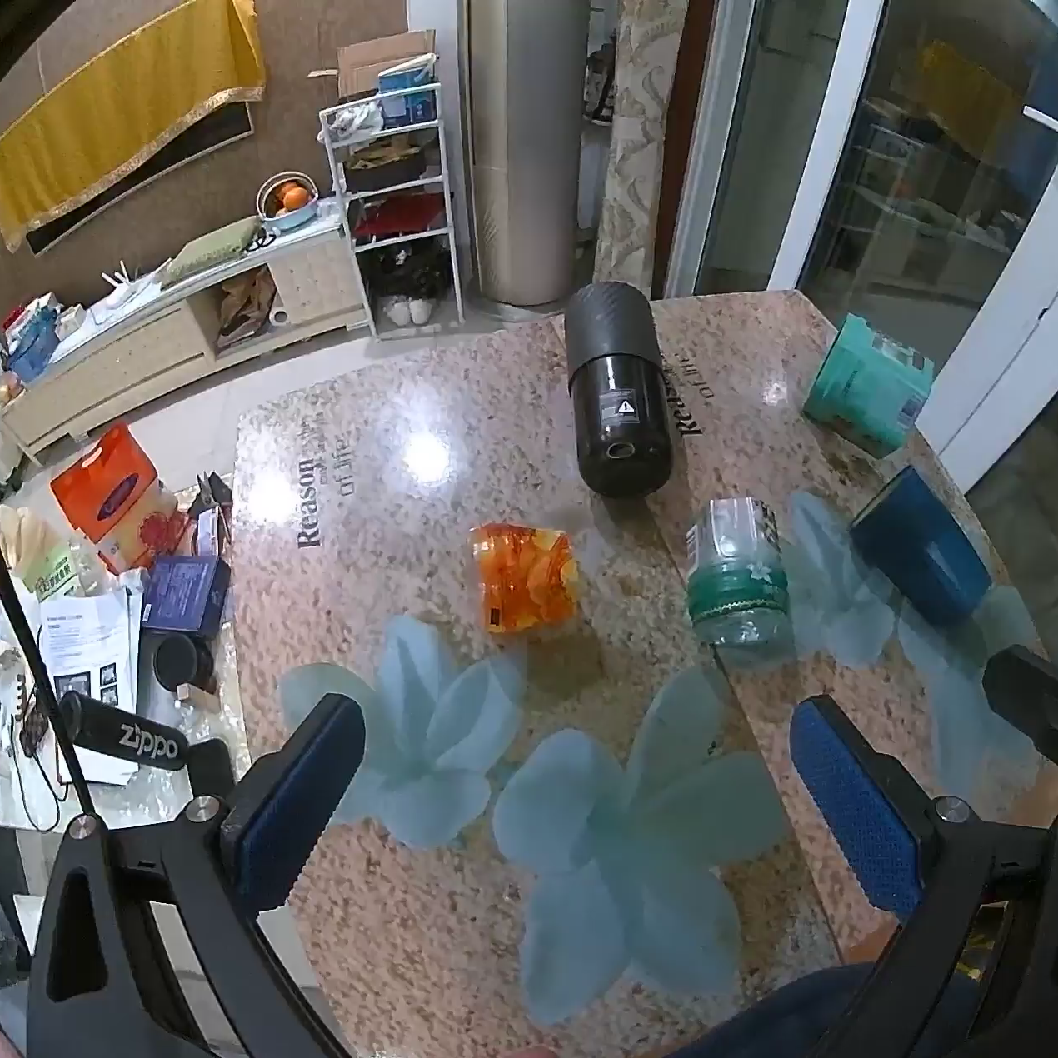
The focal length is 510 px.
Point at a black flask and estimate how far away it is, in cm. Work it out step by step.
Pixel: (619, 396)
Endpoints: (569, 395), (665, 385)
Apparent span = sqrt((665 - 569)^2 + (395 - 385)^2) = 97 px
Real span ≈ 6.9 cm
Distance from the camera = focal length * real span / apparent span = 510 * 6.9 / 97 = 36.3 cm
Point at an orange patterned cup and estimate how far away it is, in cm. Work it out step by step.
Pixel: (526, 578)
Endpoints: (519, 524), (534, 630)
Apparent span = sqrt((534 - 519)^2 + (630 - 524)^2) = 107 px
Real span ≈ 6.2 cm
Distance from the camera = focal length * real span / apparent span = 510 * 6.2 / 107 = 29.6 cm
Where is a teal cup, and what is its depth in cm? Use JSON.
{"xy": [871, 392], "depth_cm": 35.3}
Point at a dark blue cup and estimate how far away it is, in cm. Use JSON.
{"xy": [921, 555], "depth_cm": 31.8}
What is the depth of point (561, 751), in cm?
29.2
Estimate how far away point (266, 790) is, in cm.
6.9
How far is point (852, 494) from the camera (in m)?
0.39
